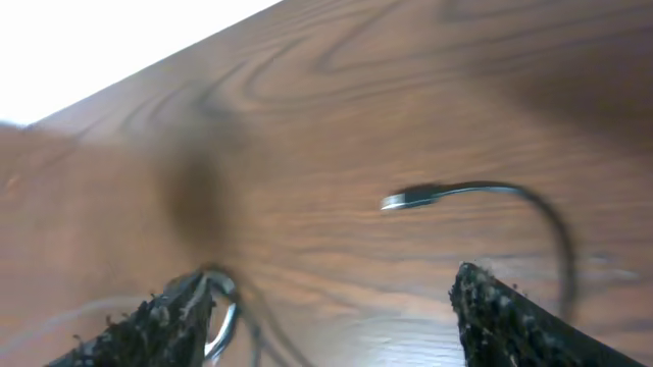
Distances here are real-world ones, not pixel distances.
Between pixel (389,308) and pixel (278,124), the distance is 22.1 centimetres.
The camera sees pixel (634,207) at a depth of 19.9 centimetres.
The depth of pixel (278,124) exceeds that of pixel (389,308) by 10.0 centimetres.
